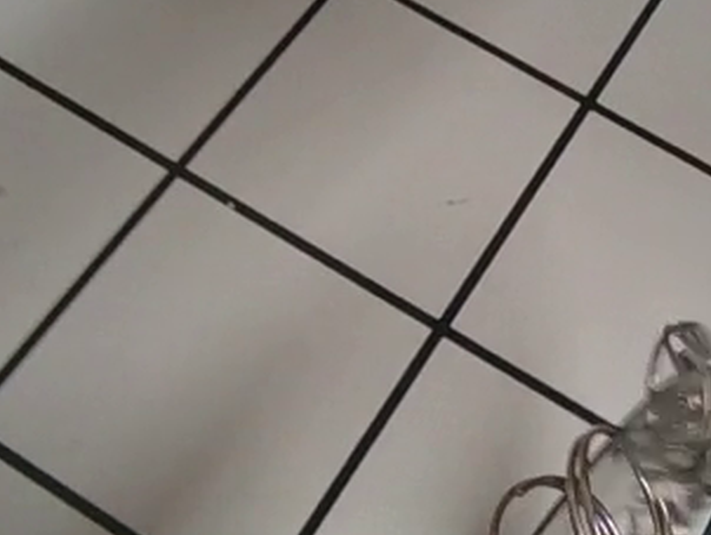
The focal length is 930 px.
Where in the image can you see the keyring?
[615, 522]

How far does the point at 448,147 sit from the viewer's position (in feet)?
1.027

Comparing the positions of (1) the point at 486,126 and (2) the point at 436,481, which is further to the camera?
(1) the point at 486,126

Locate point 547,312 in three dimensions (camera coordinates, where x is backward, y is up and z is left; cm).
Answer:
(-28.9, -1.4, -6.1)

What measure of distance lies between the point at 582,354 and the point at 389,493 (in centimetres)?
7.3

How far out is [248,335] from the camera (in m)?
0.286

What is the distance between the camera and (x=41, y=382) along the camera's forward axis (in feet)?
0.921

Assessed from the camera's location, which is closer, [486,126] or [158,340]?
[158,340]

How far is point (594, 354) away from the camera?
28.3 cm

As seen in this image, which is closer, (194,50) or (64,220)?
(64,220)

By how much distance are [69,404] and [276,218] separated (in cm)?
8.3

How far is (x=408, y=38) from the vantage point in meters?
0.331

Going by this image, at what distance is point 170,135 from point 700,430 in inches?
7.61

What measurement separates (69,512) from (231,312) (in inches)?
2.86

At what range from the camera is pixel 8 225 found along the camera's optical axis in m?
0.301

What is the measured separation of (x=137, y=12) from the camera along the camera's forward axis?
0.334 meters

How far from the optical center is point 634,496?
265 mm

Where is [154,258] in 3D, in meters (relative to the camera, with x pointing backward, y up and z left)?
(-0.297, 0.003, 0.061)
